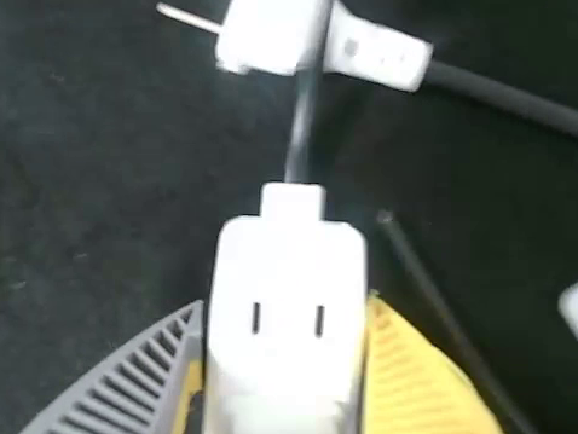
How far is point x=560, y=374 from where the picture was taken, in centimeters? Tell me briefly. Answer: Depth: 11.9 cm.
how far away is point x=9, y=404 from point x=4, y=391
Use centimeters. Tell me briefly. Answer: Straight line: 0.3 cm.
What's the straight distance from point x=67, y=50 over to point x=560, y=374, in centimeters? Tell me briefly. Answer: roughly 12.6 cm
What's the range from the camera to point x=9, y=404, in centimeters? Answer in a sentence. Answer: It's about 12.6 cm away.
